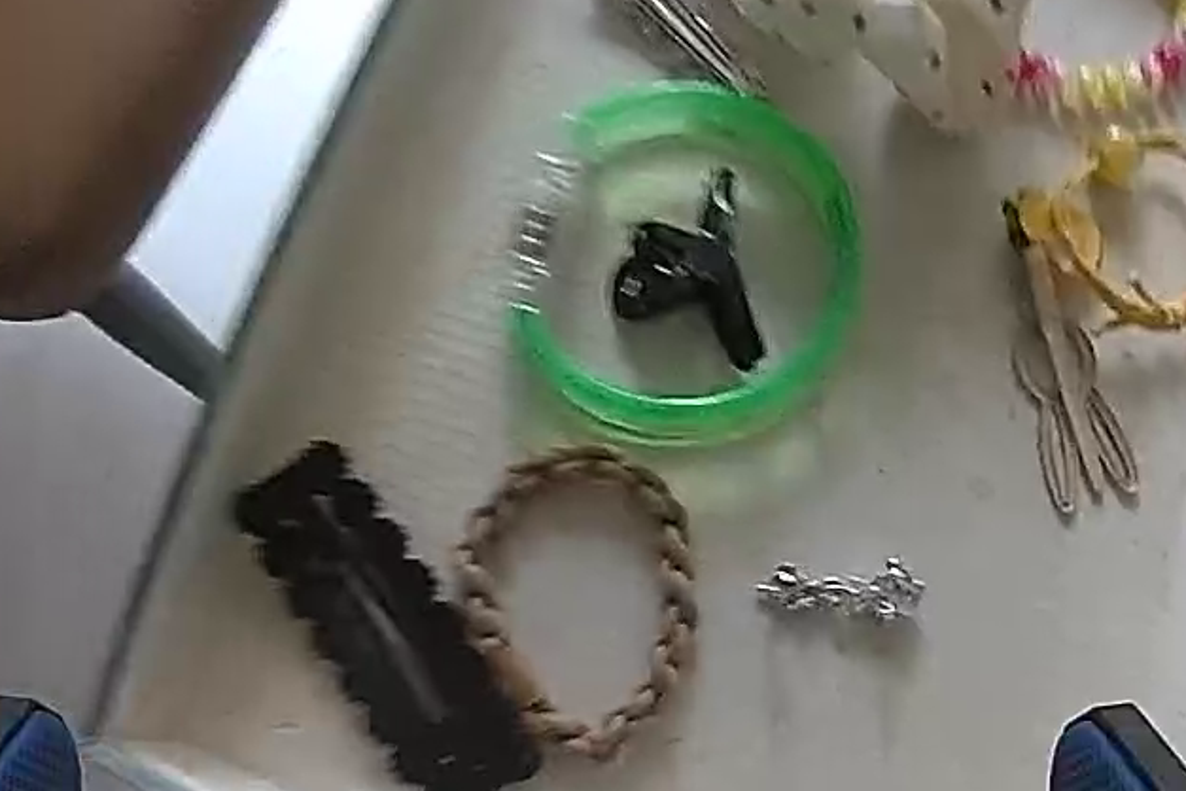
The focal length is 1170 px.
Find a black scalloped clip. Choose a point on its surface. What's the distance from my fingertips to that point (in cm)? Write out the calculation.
Where the fingertips would meet: at (557, 677), depth ≈ 13.1 cm
Black scalloped clip: at (341, 562), depth ≈ 23.6 cm
Ahead = object depth − fingertip depth = 23.6 − 13.1 = 10.5 cm
Right of the fingertips ≈ -4.5 cm
Down from the fingertips ≈ 0.4 cm
Straight-line distance = √(ahead² + right² + down²) = √(10.5² + (-4.5)² + 0.4²) = 11.4 cm
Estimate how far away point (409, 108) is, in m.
0.262
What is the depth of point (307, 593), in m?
0.236
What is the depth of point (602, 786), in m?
0.224
